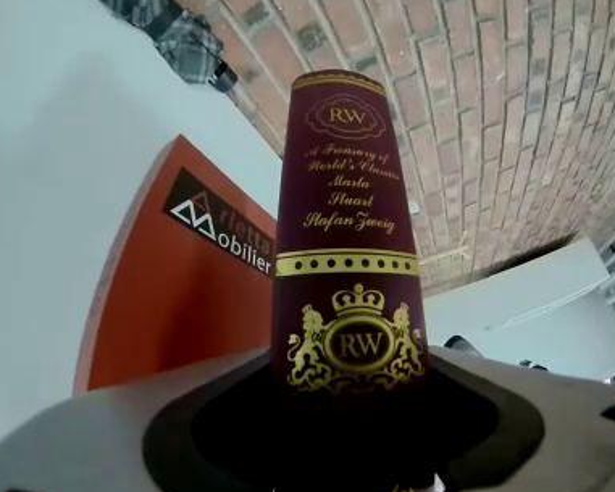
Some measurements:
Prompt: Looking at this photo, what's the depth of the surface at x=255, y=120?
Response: 0.425 metres

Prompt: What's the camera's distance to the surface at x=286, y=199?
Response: 0.102 metres

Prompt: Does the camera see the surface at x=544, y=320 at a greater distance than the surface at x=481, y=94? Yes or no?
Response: yes

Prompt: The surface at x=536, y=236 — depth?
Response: 0.897 metres

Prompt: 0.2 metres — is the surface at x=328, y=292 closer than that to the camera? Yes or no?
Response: yes

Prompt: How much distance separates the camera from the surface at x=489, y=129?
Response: 0.433 metres

